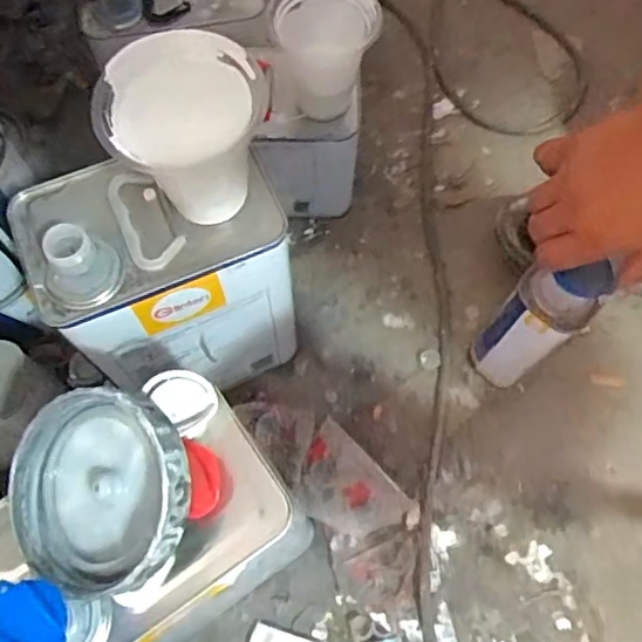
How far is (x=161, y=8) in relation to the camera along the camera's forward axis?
638 millimetres

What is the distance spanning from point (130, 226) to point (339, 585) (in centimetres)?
36.4

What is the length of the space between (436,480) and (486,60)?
527 mm

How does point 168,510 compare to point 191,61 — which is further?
point 191,61

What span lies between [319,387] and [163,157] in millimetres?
359

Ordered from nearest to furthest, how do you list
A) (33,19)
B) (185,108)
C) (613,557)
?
(185,108)
(613,557)
(33,19)

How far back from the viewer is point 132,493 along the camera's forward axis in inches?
13.45

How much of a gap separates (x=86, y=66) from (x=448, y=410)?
0.624m

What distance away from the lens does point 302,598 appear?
1.930 ft

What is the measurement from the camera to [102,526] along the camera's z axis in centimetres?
34.5

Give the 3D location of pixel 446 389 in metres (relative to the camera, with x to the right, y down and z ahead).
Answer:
(0.124, 0.068, 0.660)

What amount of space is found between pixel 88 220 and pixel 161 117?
0.110 meters

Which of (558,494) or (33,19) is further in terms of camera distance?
(33,19)

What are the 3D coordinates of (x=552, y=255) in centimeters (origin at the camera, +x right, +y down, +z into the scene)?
(15.7, -4.4, 45.3)

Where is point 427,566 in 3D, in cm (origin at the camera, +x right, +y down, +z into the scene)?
(9.4, 21.8, 59.9)

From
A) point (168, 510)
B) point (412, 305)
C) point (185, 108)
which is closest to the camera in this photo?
point (168, 510)

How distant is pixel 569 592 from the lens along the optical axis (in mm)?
581

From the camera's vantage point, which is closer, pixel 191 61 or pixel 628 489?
pixel 191 61

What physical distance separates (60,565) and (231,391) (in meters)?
0.313

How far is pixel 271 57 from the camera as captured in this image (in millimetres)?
630

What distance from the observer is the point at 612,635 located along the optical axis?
22.44 inches

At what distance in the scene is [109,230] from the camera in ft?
1.410

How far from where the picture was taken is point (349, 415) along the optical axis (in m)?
0.645
